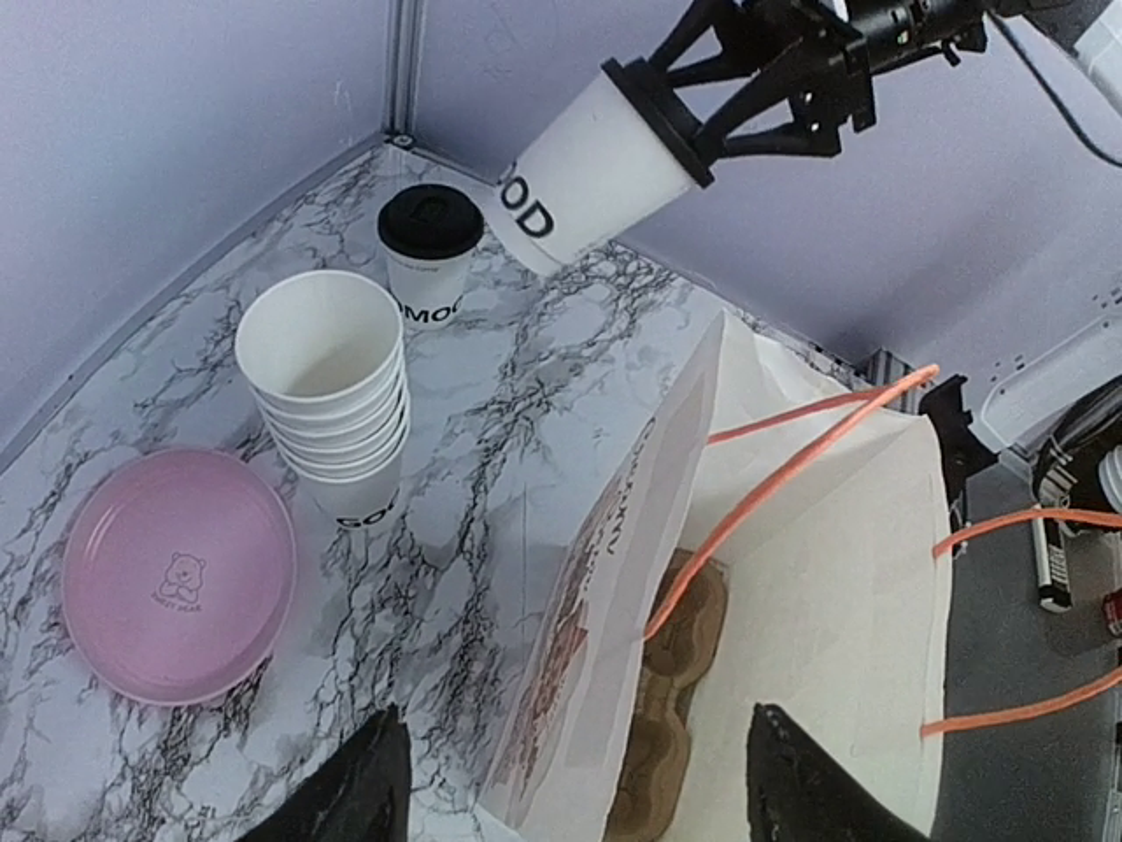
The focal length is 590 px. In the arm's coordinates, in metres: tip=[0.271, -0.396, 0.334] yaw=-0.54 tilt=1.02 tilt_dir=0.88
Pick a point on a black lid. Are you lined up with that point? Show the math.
Black lid: pixel (430, 223)
Going straight down, the gripper lands at: (470, 764)
Offset right in the image ≈ -0.070 m
Offset up in the image ≈ 0.382 m
Image right, in the arm's axes = (cos(yaw), sin(yaw)) = (cos(-0.54), sin(-0.54)) = (0.858, -0.514)
Image up, in the arm's axes = (-sin(yaw), cos(yaw)) = (0.514, 0.858)
Move = offset right × image right + offset up × image up = -0.070 × (0.858, -0.514) + 0.382 × (0.514, 0.858) = (0.136, 0.364) m
New position = tip + move = (0.271, -0.396) + (0.136, 0.364) = (0.407, -0.032) m
Length of the move = √(0.136² + 0.364²) = 0.389 m
Lined up (within 0.02 m)? 0.389 ≥ 0.02, so no
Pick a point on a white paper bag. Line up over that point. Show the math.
White paper bag: pixel (838, 595)
Going straight down, the gripper lands at: (470, 764)
Offset right in the image ≈ 0.158 m
Offset up in the image ≈ 0.068 m
Image right, in the arm's axes = (cos(yaw), sin(yaw)) = (cos(-0.54), sin(-0.54)) = (0.858, -0.514)
Image up, in the arm's axes = (-sin(yaw), cos(yaw)) = (0.514, 0.858)
Move = offset right × image right + offset up × image up = 0.158 × (0.858, -0.514) + 0.068 × (0.514, 0.858) = (0.171, -0.023) m
New position = tip + move = (0.271, -0.396) + (0.171, -0.023) = (0.442, -0.419) m
Length of the move = √(0.171² + (-0.023)²) = 0.173 m
Lined up already (within 0.02 m)? 0.173 ≥ 0.02, so no
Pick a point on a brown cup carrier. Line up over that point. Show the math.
Brown cup carrier: pixel (679, 656)
Going straight down, the gripper lands at: (470, 764)
Offset right in the image ≈ 0.130 m
Offset up in the image ≈ 0.071 m
Image right, in the arm's axes = (cos(yaw), sin(yaw)) = (cos(-0.54), sin(-0.54)) = (0.858, -0.514)
Image up, in the arm's axes = (-sin(yaw), cos(yaw)) = (0.514, 0.858)
Move = offset right × image right + offset up × image up = 0.130 × (0.858, -0.514) + 0.071 × (0.514, 0.858) = (0.148, -0.006) m
New position = tip + move = (0.271, -0.396) + (0.148, -0.006) = (0.419, -0.402) m
Length of the move = √(0.148² + (-0.006)²) = 0.148 m
Lined up already (within 0.02 m)? 0.148 ≥ 0.02, so no
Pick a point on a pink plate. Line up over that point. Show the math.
Pink plate: pixel (181, 548)
Going straight down, the gripper lands at: (470, 764)
Offset right in the image ≈ -0.234 m
Offset up in the image ≈ 0.130 m
Image right, in the arm's axes = (cos(yaw), sin(yaw)) = (cos(-0.54), sin(-0.54)) = (0.858, -0.514)
Image up, in the arm's axes = (-sin(yaw), cos(yaw)) = (0.514, 0.858)
Move = offset right × image right + offset up × image up = -0.234 × (0.858, -0.514) + 0.130 × (0.514, 0.858) = (-0.134, 0.232) m
New position = tip + move = (0.271, -0.396) + (-0.134, 0.232) = (0.137, -0.164) m
Length of the move = √((-0.134)² + 0.232²) = 0.268 m
Lined up already (within 0.02 m)? 0.268 ≥ 0.02, so no
